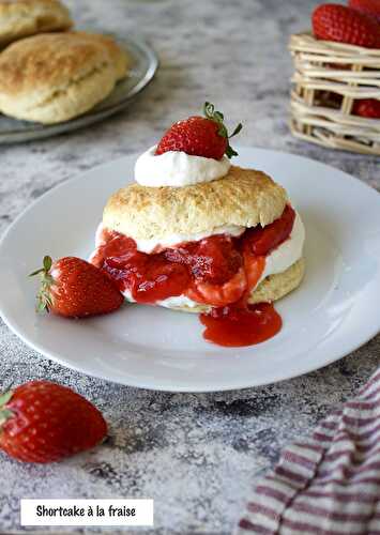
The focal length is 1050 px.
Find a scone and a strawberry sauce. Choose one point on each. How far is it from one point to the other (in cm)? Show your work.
Scone: pixel (203, 233), depth: about 44.9 cm
Strawberry sauce: pixel (204, 276), depth: about 44.4 cm
Gap across the image: about 1.8 cm
Depth gap = 44.9 - 44.4 = 0.5 cm
Total distance = sqrt(gap across the image^2 + depth gap^2) = sqrt(1.8^2 + 0.5^2) = 1.9 cm
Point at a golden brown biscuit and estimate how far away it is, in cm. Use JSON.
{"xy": [195, 205], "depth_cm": 44.8}
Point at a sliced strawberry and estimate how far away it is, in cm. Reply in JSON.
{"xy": [270, 233], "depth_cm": 45.3}
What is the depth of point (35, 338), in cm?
42.5
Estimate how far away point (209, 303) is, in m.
0.445
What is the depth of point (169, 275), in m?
0.446
